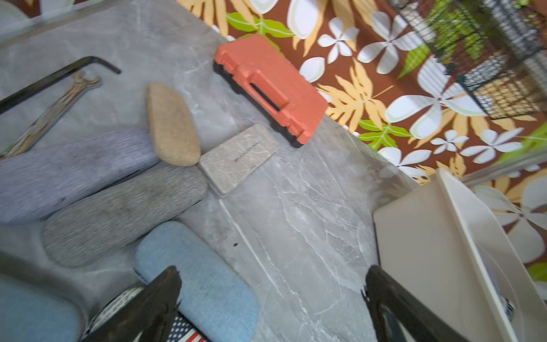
**Question:** Check the wrist cam and decide if the hand goes up or down to aim at the hex key.
A. down B. up
**Answer:** B

**Question:** The gripper needs to line up with the grey marbled case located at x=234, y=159; what side-to-side move does that take?
A. right: 0.06 m B. left: 0.06 m
**Answer:** B

**Question:** depth of the grey marbled case
A. 0.45 m B. 0.22 m C. 0.32 m
**Answer:** C

**Question:** From the tips of the fingers, how far forward along the approach axis is the hex key?
A. 0.05 m B. 0.21 m C. 0.02 m D. 0.10 m
**Answer:** B

**Question:** Does the end effector need a leftward or rightward shift to align with the hex key?
A. left B. right
**Answer:** A

